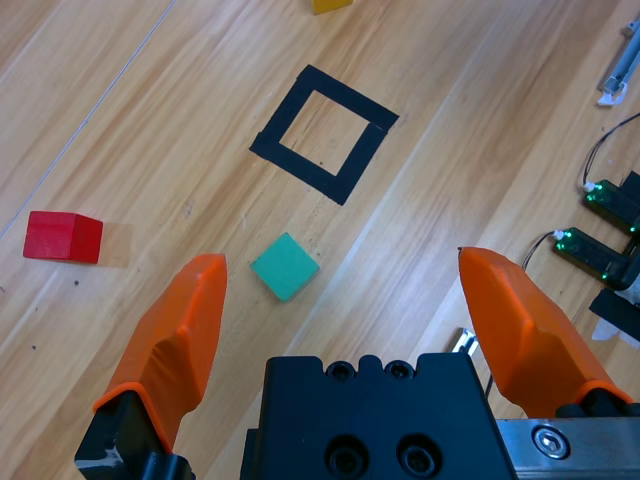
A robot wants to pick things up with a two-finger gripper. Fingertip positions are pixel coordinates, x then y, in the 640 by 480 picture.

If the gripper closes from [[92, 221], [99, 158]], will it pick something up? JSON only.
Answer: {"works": false, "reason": "finger_hits_object"}

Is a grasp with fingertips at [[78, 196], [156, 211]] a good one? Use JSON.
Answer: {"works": false, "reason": "misses"}

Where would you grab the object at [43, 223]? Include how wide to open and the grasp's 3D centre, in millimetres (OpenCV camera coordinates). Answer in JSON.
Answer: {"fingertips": [[69, 288], [79, 194]], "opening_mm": 86, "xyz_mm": [-220, -2, 351]}

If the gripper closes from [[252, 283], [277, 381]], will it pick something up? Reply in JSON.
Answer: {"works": false, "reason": "finger_hits_object"}

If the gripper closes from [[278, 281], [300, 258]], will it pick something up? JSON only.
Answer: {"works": false, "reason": "too_narrow"}

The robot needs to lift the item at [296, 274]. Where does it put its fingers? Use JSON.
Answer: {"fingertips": [[262, 295], [315, 244]]}

